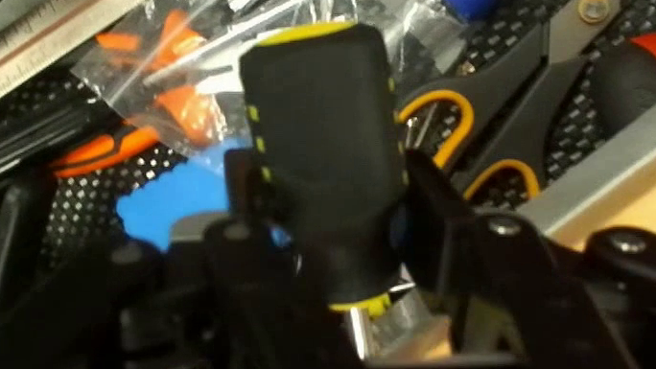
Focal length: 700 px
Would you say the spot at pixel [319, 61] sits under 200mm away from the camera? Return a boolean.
true
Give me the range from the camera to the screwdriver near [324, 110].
151mm
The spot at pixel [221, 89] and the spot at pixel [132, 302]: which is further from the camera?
the spot at pixel [221, 89]
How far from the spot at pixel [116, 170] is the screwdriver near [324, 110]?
169mm
